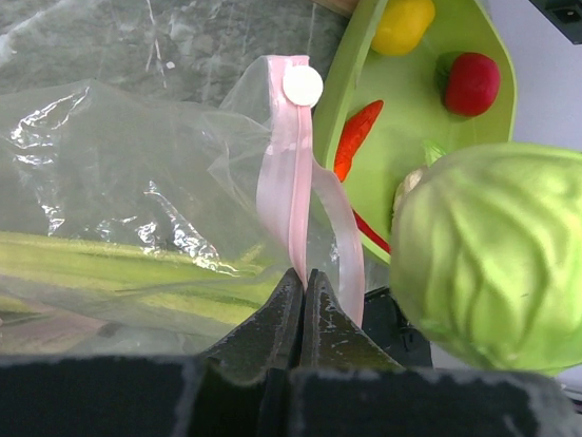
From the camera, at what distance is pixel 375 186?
0.53 meters

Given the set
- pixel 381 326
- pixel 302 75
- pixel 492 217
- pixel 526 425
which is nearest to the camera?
pixel 526 425

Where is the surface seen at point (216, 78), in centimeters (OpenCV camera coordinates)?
(-6.8, -12.9, 43.1)

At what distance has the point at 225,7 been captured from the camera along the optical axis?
0.44 meters

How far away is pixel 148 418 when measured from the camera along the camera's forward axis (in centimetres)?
3.2

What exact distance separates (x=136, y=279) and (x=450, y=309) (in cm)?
22.4

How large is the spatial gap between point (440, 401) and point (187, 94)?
1.355ft

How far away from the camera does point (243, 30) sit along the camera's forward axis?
0.45 meters

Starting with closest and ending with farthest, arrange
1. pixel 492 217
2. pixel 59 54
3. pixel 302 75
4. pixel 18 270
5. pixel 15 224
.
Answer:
pixel 492 217, pixel 302 75, pixel 18 270, pixel 15 224, pixel 59 54

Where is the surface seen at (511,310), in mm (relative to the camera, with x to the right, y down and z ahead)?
(58, 24, 113)

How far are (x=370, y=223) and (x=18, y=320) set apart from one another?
349mm

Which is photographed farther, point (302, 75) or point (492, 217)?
point (302, 75)

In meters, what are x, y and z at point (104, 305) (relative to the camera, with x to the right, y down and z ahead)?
(-0.117, 0.055, 0.296)

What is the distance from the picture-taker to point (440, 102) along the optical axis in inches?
24.22

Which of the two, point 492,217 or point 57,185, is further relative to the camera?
point 57,185

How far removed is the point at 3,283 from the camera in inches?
11.67

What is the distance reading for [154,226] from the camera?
1.155ft

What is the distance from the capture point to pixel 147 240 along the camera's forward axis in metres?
0.34

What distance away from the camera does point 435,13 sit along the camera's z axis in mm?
571

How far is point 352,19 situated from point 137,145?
0.878ft

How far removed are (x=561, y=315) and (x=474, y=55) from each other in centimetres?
56.1

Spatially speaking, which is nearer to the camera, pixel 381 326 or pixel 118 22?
pixel 118 22

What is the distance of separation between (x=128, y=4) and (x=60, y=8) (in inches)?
2.07
